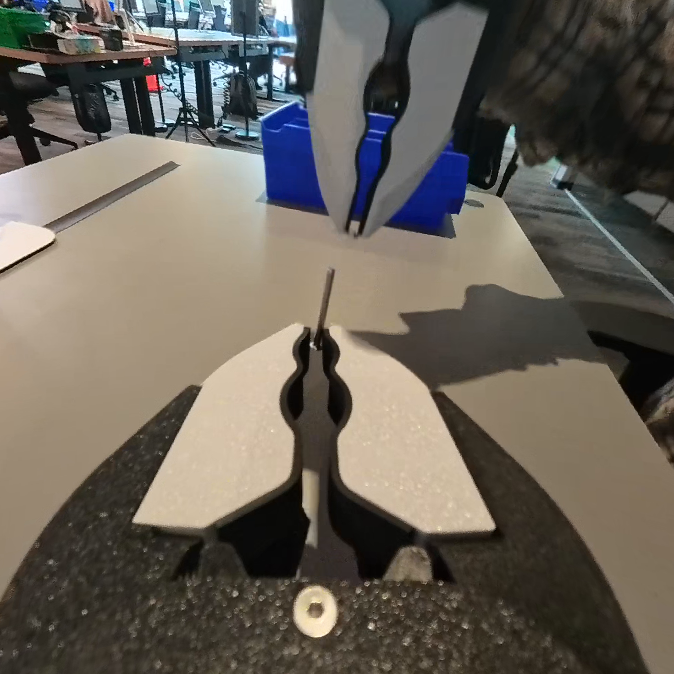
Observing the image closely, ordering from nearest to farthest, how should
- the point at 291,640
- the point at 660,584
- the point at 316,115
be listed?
the point at 291,640 → the point at 316,115 → the point at 660,584

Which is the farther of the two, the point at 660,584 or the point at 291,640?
the point at 660,584

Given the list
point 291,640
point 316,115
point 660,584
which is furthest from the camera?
point 660,584

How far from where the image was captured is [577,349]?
36.4 centimetres

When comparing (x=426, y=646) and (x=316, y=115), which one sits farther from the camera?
(x=316, y=115)

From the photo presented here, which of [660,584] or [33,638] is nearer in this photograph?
[33,638]

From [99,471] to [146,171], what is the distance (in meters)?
0.654

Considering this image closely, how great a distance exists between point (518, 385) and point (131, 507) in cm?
31.0

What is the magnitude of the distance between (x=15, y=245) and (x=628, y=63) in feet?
1.710

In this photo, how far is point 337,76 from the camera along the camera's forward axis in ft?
0.511

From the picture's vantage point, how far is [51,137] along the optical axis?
2.684m

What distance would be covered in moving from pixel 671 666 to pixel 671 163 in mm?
307

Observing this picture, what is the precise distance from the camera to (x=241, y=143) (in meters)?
3.702

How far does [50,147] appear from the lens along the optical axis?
2923 mm

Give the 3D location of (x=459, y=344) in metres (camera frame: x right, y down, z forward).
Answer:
(0.112, 0.009, 0.346)

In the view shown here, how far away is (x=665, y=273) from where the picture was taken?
2.519 meters

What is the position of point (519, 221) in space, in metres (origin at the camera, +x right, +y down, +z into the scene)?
(1.385, -0.859, 2.956)

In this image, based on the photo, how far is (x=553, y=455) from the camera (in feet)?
0.845

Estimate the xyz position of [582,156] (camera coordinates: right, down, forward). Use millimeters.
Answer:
(176, -128, 285)

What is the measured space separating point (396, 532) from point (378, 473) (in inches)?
0.44

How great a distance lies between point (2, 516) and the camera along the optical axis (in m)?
0.173

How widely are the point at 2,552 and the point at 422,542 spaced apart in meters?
0.211

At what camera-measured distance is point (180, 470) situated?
0.228ft
